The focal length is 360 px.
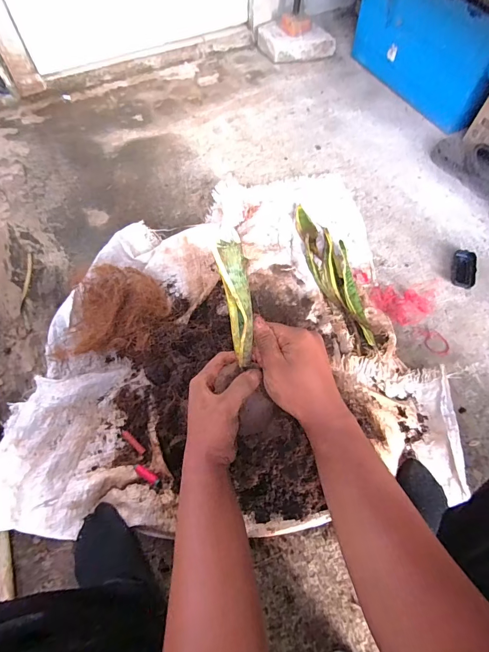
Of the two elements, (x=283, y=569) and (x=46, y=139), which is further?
(x=46, y=139)

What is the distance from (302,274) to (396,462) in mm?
456

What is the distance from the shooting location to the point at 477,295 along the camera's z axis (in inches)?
33.53

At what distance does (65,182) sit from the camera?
1.008m

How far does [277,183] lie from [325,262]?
0.304m

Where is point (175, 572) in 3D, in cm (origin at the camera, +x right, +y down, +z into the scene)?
(-6.4, 23.0, 33.4)

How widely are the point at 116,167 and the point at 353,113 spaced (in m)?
0.780

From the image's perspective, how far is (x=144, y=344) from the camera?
739mm

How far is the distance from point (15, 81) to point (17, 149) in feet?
0.775

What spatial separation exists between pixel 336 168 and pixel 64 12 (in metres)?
0.955

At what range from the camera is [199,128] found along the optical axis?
1.136m

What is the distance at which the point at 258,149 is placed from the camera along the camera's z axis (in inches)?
43.18

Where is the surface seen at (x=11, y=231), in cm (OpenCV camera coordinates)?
(-60.8, -24.8, 93.2)

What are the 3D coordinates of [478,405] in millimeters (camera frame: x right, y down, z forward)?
(482, 164, 735)

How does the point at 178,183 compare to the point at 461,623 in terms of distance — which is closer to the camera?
the point at 461,623

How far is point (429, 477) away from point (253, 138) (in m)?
1.033

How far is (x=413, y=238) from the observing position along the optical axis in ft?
3.069

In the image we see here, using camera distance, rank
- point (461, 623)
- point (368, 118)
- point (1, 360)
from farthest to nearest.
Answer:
point (368, 118)
point (1, 360)
point (461, 623)

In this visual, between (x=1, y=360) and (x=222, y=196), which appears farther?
(x=222, y=196)

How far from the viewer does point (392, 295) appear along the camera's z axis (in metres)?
0.846

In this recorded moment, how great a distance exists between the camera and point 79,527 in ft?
2.098

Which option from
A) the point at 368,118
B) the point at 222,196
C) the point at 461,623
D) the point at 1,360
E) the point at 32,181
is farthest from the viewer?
the point at 368,118

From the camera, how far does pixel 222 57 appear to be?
1297 mm
